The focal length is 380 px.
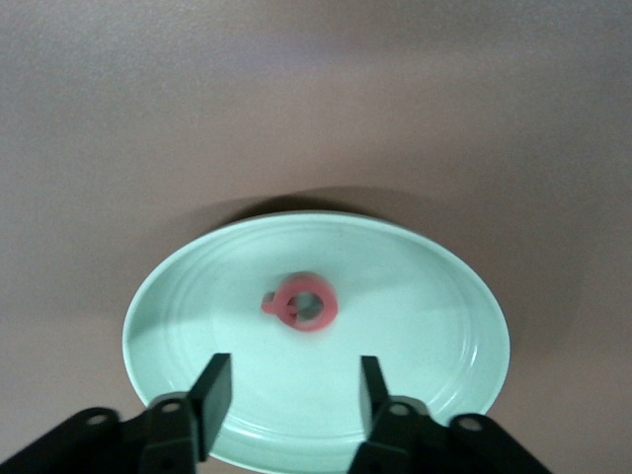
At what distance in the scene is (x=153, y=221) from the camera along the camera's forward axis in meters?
0.186

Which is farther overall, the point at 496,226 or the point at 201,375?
the point at 496,226

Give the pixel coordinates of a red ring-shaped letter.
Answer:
(303, 304)

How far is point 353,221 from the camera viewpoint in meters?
0.154

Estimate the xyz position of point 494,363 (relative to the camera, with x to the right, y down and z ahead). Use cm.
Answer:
(9.1, 6.4, 19.8)

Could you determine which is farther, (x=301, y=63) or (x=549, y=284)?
(x=549, y=284)

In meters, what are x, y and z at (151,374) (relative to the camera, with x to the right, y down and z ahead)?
(-0.094, 0.075, 0.214)

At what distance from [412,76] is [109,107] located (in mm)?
125

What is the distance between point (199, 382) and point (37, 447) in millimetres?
48

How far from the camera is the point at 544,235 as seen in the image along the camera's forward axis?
0.185m

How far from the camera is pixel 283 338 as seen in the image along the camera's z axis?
0.219 metres

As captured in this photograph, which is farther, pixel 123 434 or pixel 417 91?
pixel 417 91

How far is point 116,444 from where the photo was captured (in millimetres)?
104

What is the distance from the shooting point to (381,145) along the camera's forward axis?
0.164 m

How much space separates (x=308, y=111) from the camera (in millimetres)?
157

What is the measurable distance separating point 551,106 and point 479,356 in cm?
12.8

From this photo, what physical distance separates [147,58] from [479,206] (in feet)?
0.508

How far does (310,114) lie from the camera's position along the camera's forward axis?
0.158 metres
